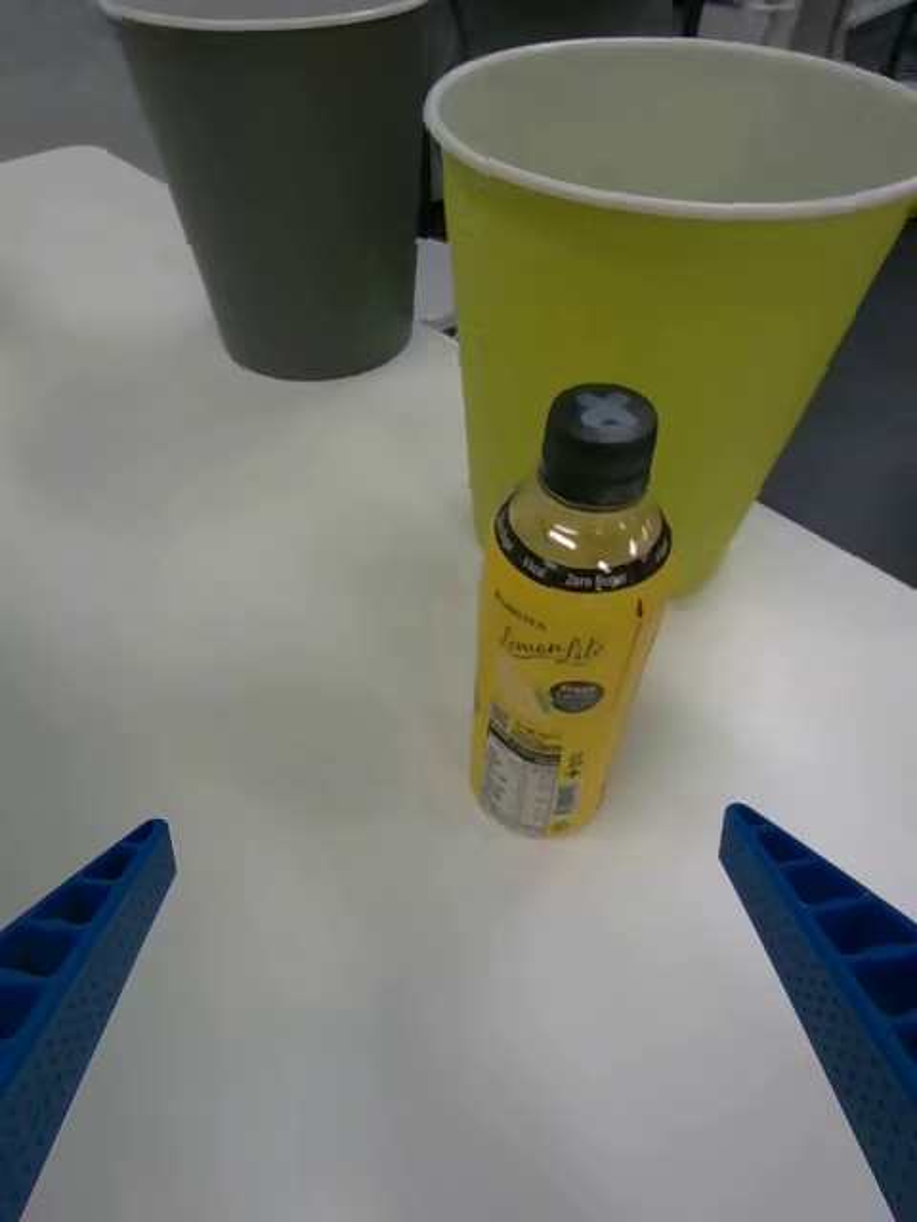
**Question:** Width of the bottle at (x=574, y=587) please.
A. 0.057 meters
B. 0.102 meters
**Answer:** A. 0.057 meters

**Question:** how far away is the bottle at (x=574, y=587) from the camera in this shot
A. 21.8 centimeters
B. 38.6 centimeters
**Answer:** A. 21.8 centimeters

